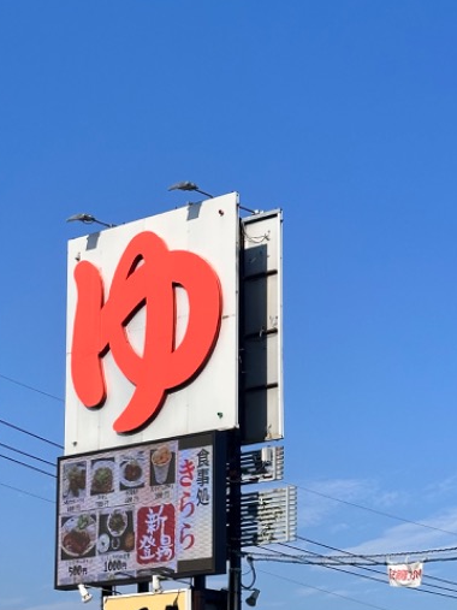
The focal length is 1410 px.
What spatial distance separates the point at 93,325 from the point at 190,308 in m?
2.32

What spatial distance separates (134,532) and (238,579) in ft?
6.33

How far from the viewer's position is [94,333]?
25.2 metres

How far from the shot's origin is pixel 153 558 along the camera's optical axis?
2253 centimetres

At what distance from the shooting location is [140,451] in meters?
23.4

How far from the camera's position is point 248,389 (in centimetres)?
2377

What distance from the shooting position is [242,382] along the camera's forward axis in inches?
937

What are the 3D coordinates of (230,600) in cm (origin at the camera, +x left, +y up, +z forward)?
(-4, -475, 2231)

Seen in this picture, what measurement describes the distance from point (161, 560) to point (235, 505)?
1.55 m

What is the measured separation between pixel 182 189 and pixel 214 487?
5.22m

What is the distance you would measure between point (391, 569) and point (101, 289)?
54.6 feet

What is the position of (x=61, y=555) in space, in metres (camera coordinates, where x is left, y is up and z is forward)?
(2.87, -4.30, 23.88)

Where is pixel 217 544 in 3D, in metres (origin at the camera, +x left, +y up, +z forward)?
(0.17, -3.75, 21.86)

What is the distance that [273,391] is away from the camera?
23.4 metres

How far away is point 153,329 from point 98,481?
2804 millimetres

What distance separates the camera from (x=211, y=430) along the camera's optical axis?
22947mm

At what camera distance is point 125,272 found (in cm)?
2497

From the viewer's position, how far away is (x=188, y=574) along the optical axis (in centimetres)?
2196
